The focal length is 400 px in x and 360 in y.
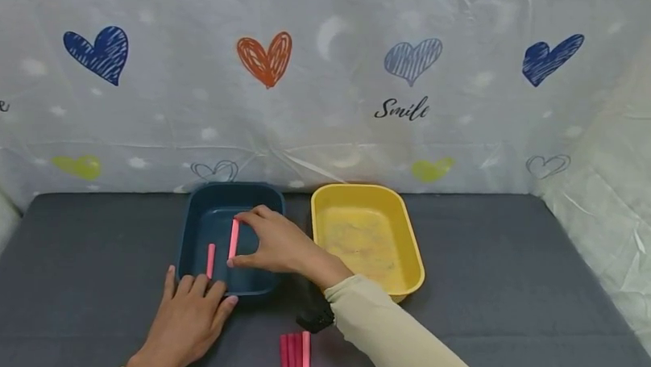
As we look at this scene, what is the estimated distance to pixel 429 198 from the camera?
821 millimetres

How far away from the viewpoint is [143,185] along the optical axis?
27.81 inches

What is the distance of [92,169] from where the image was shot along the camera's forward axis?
650mm

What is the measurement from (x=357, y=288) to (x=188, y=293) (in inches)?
9.15

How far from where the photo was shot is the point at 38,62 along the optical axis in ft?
1.62

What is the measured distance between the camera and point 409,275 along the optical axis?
0.64 metres

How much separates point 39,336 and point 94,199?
301 millimetres

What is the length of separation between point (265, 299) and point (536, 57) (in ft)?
1.80

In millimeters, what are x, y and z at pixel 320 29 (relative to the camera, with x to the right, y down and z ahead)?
(-8, -217, 525)

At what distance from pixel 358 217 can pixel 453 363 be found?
0.37 meters

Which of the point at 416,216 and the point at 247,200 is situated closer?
the point at 247,200

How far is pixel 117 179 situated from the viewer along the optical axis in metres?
0.68

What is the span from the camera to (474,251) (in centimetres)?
72.1

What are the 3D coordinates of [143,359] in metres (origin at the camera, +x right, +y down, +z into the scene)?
(-0.210, 0.224, 0.428)

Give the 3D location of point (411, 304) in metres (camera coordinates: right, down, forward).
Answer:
(0.135, 0.212, 0.630)

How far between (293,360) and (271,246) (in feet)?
0.59

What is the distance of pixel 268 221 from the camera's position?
1.758 ft

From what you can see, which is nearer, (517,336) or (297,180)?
(517,336)

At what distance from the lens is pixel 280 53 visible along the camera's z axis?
0.54 meters

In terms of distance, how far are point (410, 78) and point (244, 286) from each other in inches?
16.54
